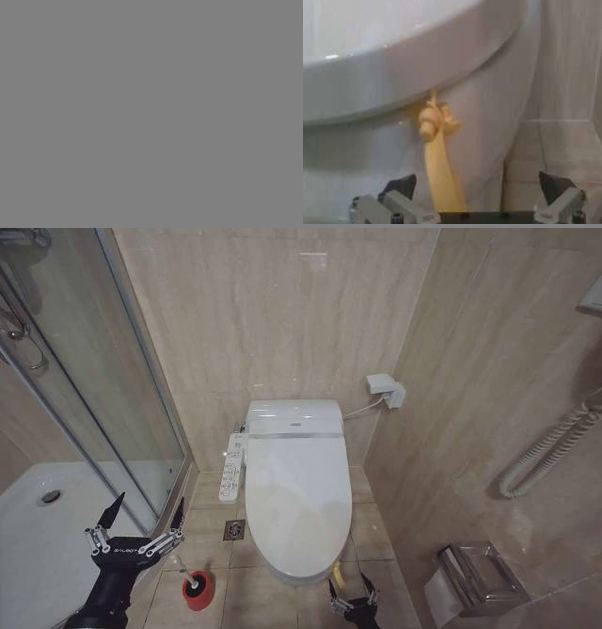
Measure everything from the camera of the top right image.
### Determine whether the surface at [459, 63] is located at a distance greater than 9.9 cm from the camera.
yes

